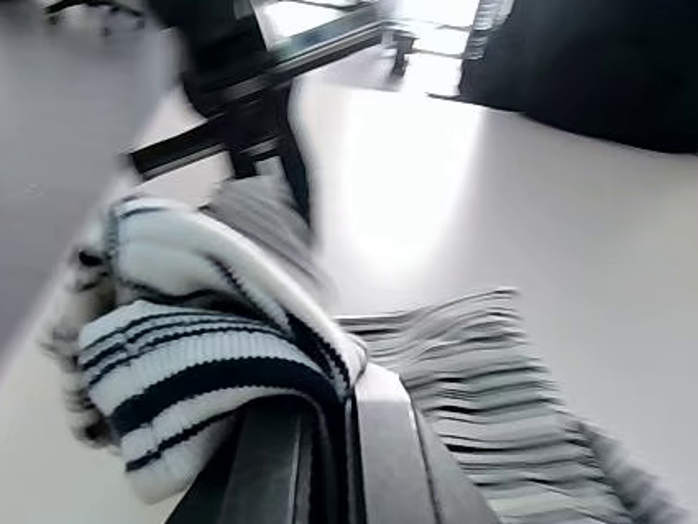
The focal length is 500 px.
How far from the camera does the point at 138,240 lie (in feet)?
0.272

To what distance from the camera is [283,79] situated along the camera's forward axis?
0.229m

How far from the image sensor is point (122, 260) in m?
0.082

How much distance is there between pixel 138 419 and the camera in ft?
0.228

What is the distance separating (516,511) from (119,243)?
0.183 m

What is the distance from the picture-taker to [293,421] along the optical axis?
0.067 metres

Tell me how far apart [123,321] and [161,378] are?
0.013 m

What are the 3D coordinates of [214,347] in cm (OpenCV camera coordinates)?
(-2.0, 1.3, 7.2)

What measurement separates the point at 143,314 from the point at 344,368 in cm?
3.3

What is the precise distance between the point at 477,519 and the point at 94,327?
0.207 ft

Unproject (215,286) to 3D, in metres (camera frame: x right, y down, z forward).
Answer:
(-0.022, 0.004, 0.082)

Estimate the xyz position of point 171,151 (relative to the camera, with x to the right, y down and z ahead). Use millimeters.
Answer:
(-83, -51, 244)

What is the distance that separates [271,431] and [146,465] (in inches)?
0.78

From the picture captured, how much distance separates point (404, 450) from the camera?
0.064 meters

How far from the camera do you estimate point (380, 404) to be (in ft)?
0.231

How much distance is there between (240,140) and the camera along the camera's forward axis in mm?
237

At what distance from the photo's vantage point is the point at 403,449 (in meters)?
0.064
